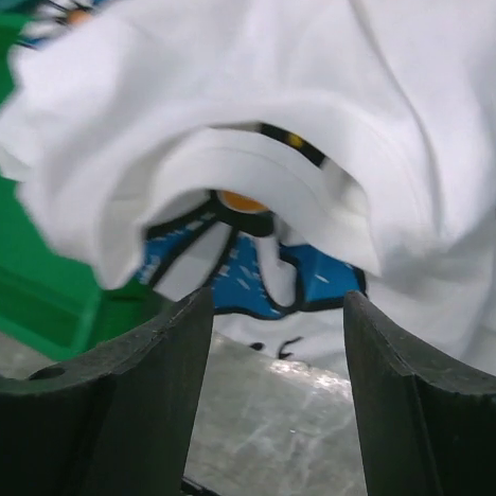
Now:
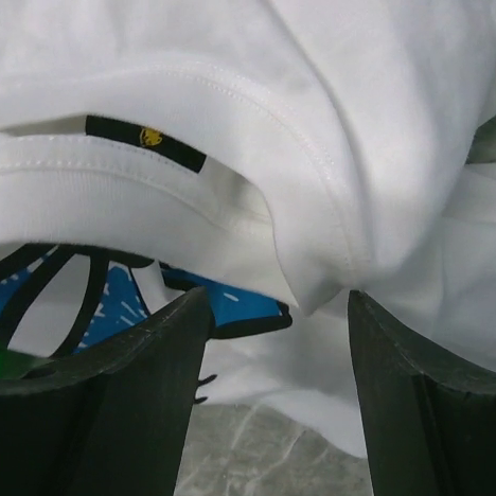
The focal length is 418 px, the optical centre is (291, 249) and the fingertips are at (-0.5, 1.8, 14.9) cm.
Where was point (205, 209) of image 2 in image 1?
[320, 197]
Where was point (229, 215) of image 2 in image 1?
[334, 207]
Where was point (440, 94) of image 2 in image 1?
out of view
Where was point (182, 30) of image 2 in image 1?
[324, 74]
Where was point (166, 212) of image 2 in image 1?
[297, 192]
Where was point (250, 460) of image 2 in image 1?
[316, 420]
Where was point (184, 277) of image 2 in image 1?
[292, 252]
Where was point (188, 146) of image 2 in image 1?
[317, 150]
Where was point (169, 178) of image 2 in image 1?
[302, 169]
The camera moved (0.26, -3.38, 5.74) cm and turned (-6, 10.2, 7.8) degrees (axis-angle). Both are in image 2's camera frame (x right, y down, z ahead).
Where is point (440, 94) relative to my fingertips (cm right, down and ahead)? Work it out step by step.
Same point in image 1: out of view, so can't triangulate
Estimated depth ≈ 13.0 cm
Right of the camera = (x - centre x) × depth / focal length = (440 - 291) × 13.0 / 418 = 4.6 cm
Down from the camera = (y - centre y) × depth / focal length = (94 - 249) × 13.0 / 418 = -4.8 cm
From the fingertips = (right, down, depth) - fingertips = (4.6, -4.8, 13.0) - (-0.5, 1.8, 14.9) = (5.1, -6.6, -1.9) cm
Between the fingers? no
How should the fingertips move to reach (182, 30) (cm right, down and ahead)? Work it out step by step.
Same point in image 1: (324, 74)
Lens distortion: small
With the camera's turn undone = (324, 74) rotated by (6, -10.2, -7.8) degrees = (221, 21)
Shift in x = 221 - 182 = 39 px
Pixels from centre = 221 - 291 = -70 px
Depth = (focal length × move right - pixels from centre × move ahead) / shift = (418 × 0.26 - (-70) × 5.74) / 39 = (108.68 - (-401.8)) / 39 = 510.48 / 39 = 13.1 cm
Right of the camera = (x - centre x) × depth / focal length = (182 - 291) × 13.1 / 418 = -3.4 cm
Down from the camera = (y - centre y) × depth / focal length = (30 - 249) × 13.1 / 418 = -6.9 cm
From the fingertips = (right, down, depth) - fingertips = (-3.4, -6.9, 13.1) - (-0.5, 1.8, 14.9) = (-2.9, -8.7, -1.8) cm
Between the fingers? no
